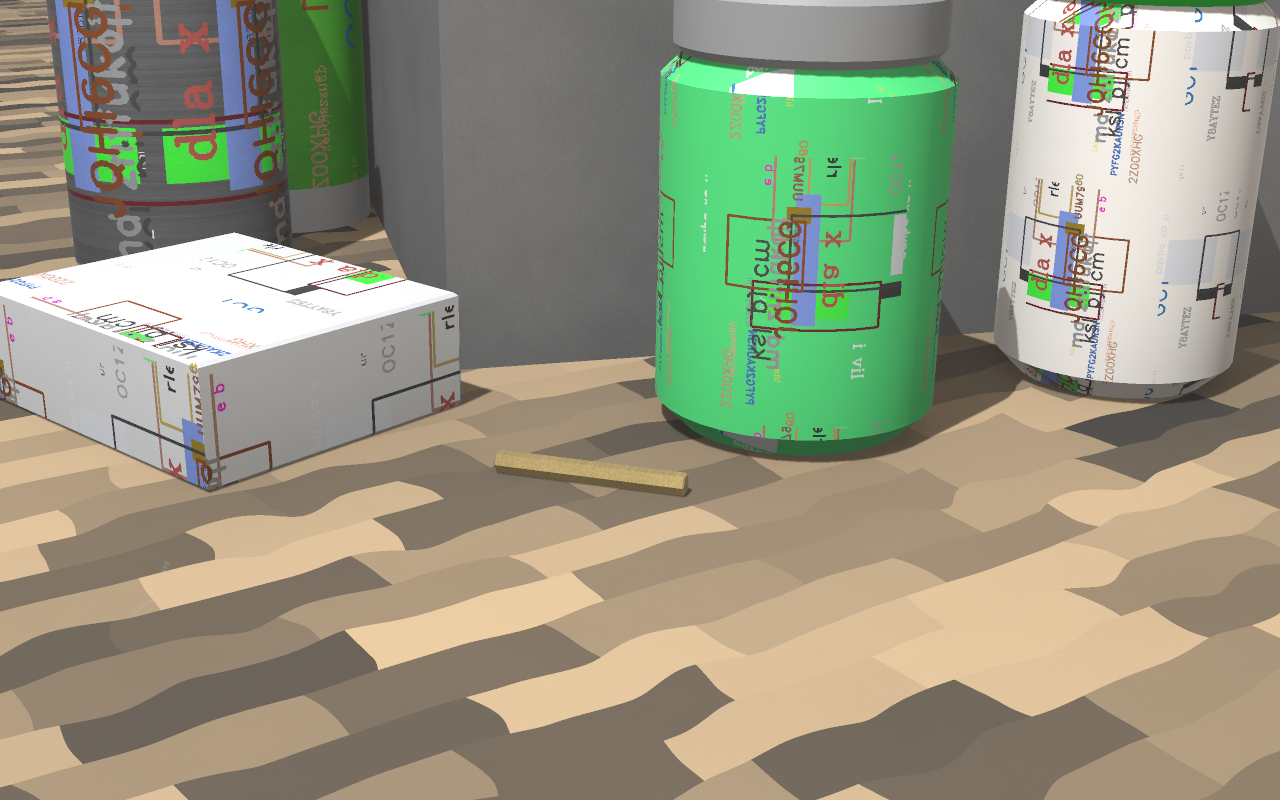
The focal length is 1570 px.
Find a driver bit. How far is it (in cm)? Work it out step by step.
Pixel: (592, 472)
Edge pixels: (495, 460), (687, 484)
Apparent size = √((687 − 495)² + (484 − 460)²) = 193 px
Physical size ≈ 4.3 cm
Depth = focal length × physical size ÷ apparent size = 1570 × 4.3 ÷ 193 = 35.0 cm
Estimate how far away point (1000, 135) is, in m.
0.423
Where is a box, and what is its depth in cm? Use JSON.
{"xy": [227, 354], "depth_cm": 32.6}
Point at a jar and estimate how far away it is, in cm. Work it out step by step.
Pixel: (803, 219)
Edge pixels: (658, 224), (946, 229)
Apparent size = √((946 − 658)² + (229 − 224)²) = 288 px
Physical size ≈ 6.4 cm
Depth = focal length × physical size ÷ apparent size = 1570 × 6.4 ÷ 288 = 34.9 cm
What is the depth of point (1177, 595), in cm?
29.1
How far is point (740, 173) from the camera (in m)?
0.330
